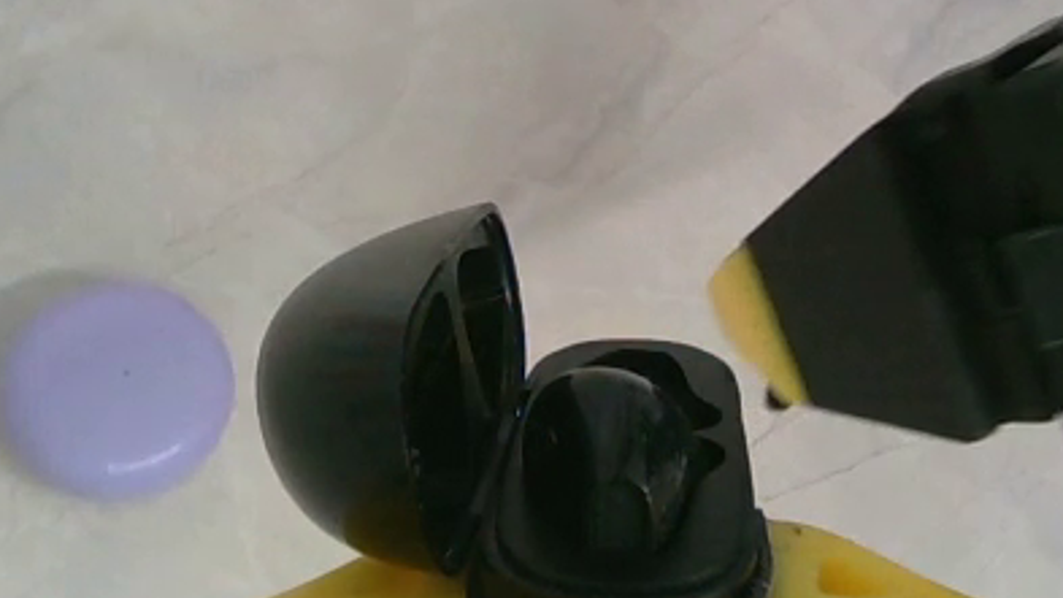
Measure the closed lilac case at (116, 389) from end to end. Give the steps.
Actual span ≈ 4.8 cm
Endpoints: (116, 282), (116, 496)
Apparent span = 496 - 282 = 214 px
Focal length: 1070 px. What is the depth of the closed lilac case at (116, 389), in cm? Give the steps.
Depth = focal length * actual span / apparent span = 1070 * 4.8 / 214 = 24.0 cm
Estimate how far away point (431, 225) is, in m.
0.088
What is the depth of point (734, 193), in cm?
38.2
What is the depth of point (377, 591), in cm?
7.3
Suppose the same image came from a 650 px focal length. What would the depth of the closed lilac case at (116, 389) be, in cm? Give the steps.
Depth = focal length * actual span / apparent span = 650 * 4.8 / 214 = 14.6 cm
